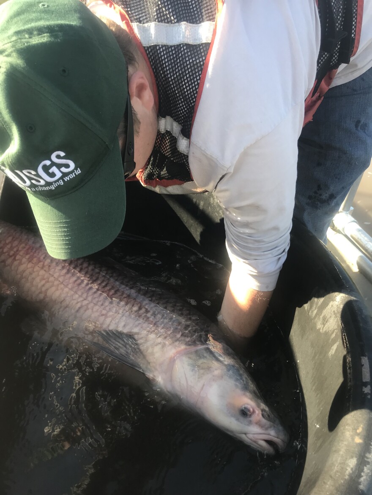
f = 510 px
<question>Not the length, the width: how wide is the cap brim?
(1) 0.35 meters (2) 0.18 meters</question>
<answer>2</answer>
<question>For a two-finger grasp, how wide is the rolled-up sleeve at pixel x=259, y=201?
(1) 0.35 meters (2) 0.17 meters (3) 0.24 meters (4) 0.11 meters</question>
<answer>2</answer>
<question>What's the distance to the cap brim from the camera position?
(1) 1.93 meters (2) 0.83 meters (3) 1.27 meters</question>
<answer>2</answer>
